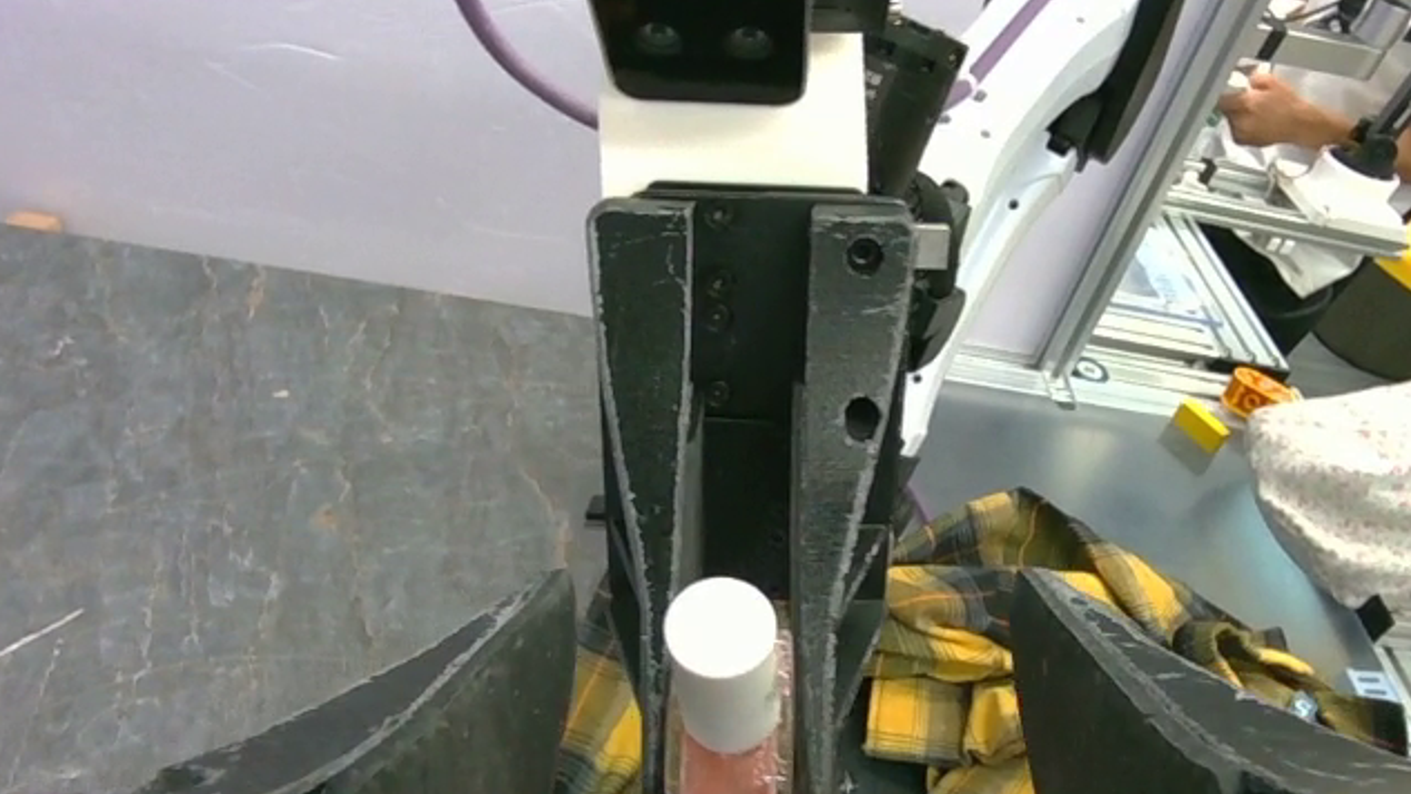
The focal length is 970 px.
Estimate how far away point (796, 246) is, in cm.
20.7
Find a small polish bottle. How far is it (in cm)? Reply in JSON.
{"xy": [730, 650], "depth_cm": 13.3}
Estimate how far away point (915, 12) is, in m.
0.695
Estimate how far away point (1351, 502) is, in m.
0.744
